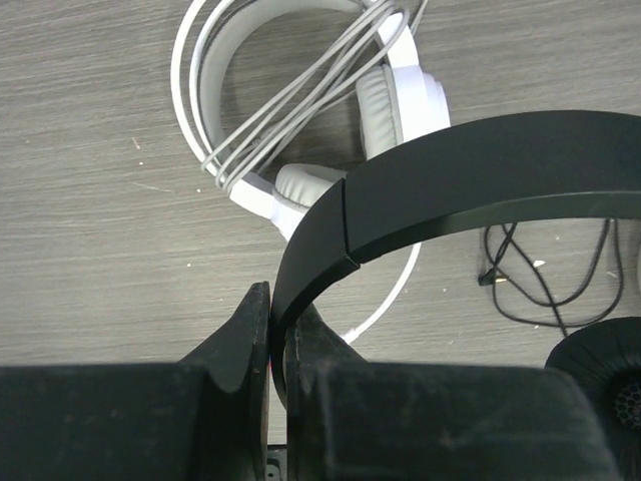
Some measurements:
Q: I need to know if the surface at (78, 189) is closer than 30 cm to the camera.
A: no
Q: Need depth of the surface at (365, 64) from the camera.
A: 28.5 cm
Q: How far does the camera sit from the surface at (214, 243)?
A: 39.4 cm
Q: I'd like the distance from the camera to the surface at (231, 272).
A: 40.4 cm
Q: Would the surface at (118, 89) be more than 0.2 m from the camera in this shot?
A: yes
